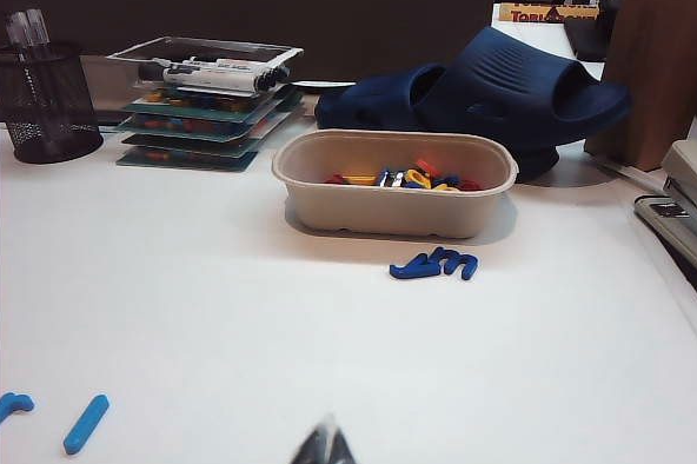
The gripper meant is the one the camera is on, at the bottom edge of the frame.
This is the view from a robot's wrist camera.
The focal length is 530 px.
Left or right: where is the shallow beige oval tray located at 393,209 relative to the jaws?
Answer: right
Ignoring left-right and up-down, how far ahead of the fingers along the gripper's axis is the shallow beige oval tray located at 393,209?
Answer: 11.3 inches
